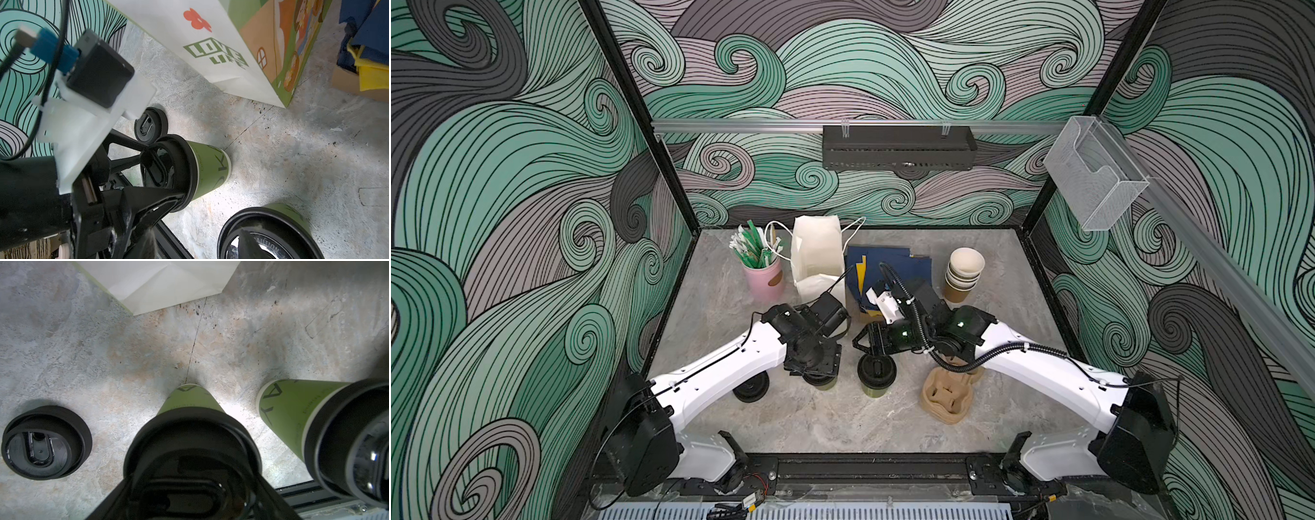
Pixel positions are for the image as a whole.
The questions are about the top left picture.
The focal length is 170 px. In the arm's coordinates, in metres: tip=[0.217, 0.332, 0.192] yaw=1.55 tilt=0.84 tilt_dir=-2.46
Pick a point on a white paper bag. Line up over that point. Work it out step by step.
White paper bag: pixel (234, 51)
Going straight down, the gripper lands at: (193, 240)
Gap right in the picture ≈ 0.015 m
Gap up in the picture ≈ 0.124 m
Picture right, in the arm's axes = (cos(yaw), sin(yaw)) = (cos(1.55), sin(1.55)) = (0.021, 1.000)
Picture up, in the arm's axes = (-sin(yaw), cos(yaw)) = (-1.000, 0.021)
Move = gap right × picture right + gap up × picture up = 0.015 × (0.021, 1.000) + 0.124 × (-1.000, 0.021) = (-0.124, 0.018) m
Goal = tip + move = (0.217, 0.332) + (-0.124, 0.018) = (0.093, 0.350) m
Length of the move = √((-0.124)² + 0.018²) = 0.125 m
Already lined up (within 0.02 m)? 0.125 ≥ 0.02, so no
